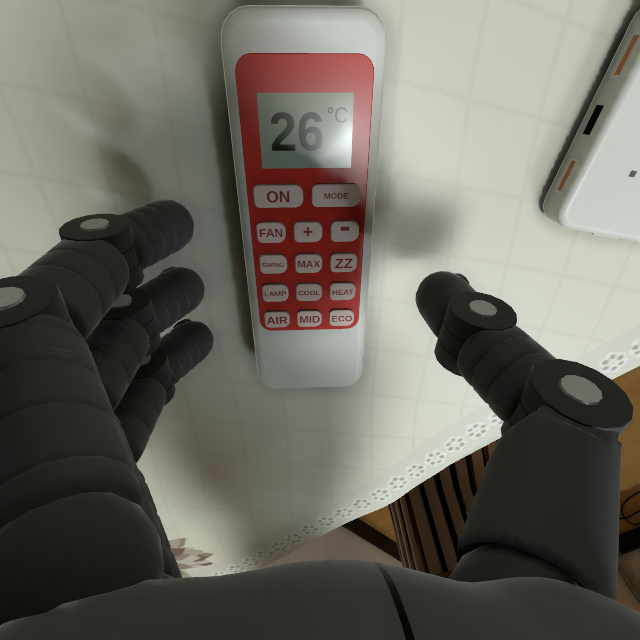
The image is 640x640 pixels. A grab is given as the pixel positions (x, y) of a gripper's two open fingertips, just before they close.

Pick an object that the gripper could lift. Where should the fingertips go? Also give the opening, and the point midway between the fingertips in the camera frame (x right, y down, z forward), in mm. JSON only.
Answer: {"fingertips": [[218, 236], [394, 233]], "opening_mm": 72, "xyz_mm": [-5, -35, 156]}

